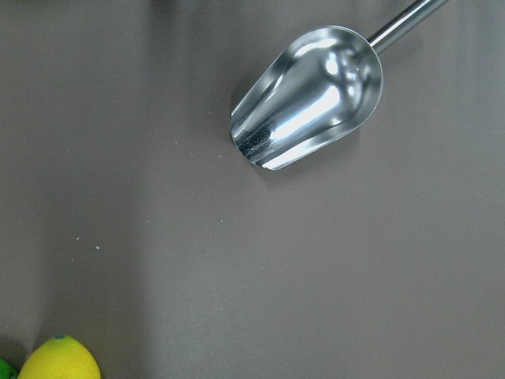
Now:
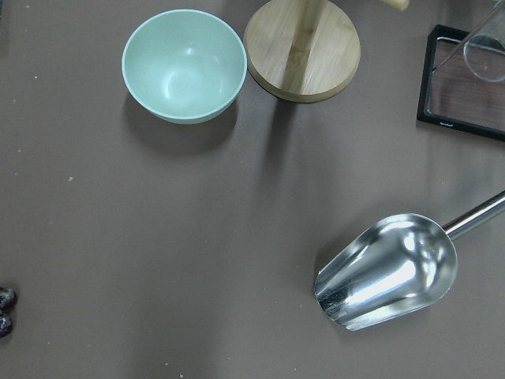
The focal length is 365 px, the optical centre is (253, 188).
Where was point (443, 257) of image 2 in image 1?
[369, 75]
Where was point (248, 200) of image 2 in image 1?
[139, 42]
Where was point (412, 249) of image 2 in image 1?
[335, 72]
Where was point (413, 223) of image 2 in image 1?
[335, 40]
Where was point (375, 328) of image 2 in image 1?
[301, 164]
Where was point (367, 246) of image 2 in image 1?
[282, 75]
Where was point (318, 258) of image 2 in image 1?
[233, 100]
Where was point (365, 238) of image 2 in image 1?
[280, 65]
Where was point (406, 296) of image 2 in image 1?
[331, 125]
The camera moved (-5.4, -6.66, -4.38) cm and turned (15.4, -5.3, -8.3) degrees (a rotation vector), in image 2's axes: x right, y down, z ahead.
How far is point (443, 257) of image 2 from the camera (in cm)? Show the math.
Same point in image 1: (369, 75)
Lens distortion: small
Corrected for the turn = (369, 75) rotated by (-15.4, 5.3, 8.3) degrees = (410, 194)
Parallax in y = 194 − 257 = -63 px
Pixels from centre = 194 − 188 = 6 px
Depth = (focal length × move down − pixels from centre × move ahead) ÷ parallax = (365 × (-6.66) − 6 × (-4.38)) ÷ (-63) = (-2430.9 − (-26.28)) ÷ (-63) = -2404.62 ÷ (-63) = 38.2 cm
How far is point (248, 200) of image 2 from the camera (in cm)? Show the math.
Same point in image 1: (139, 42)
Lens distortion: small
Corrected for the turn = (139, 42) rotated by (-15.4, 5.3, 8.3) degrees = (195, 138)
Parallax in y = 138 − 200 = -62 px
Pixels from centre = 138 − 188 = -50 px
Depth = (focal length × move down − pixels from centre × move ahead) ÷ parallax = (365 × (-6.66) − (-50) × (-4.38)) ÷ (-62) = (-2430.9 − 219) ÷ (-62) = -2649.9 ÷ (-62) = 42.7 cm
